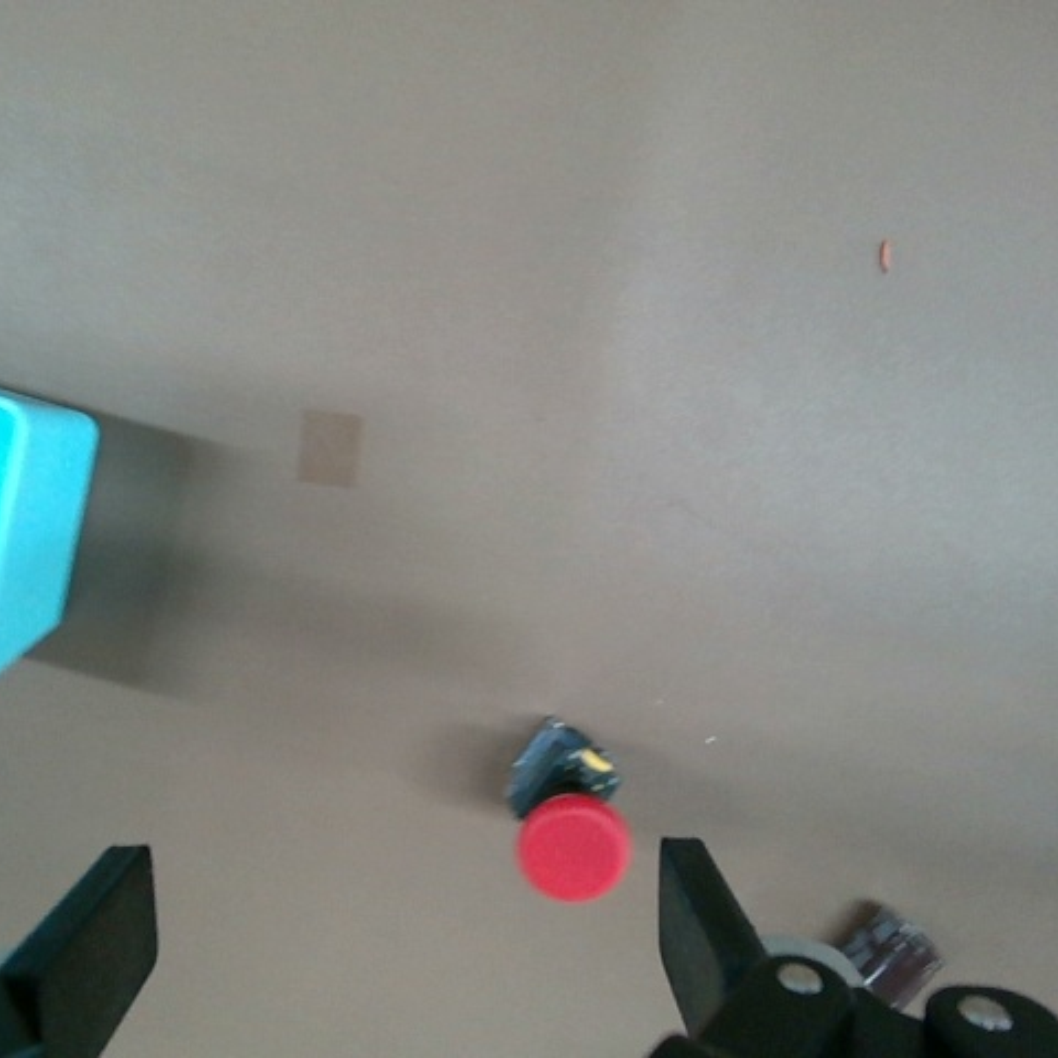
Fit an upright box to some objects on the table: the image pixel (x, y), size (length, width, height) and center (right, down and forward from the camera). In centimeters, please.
- bottle with red cap: [571, 845], [4.0, 3.8, 7.7], [1.3, 10.3, 33.1] cm

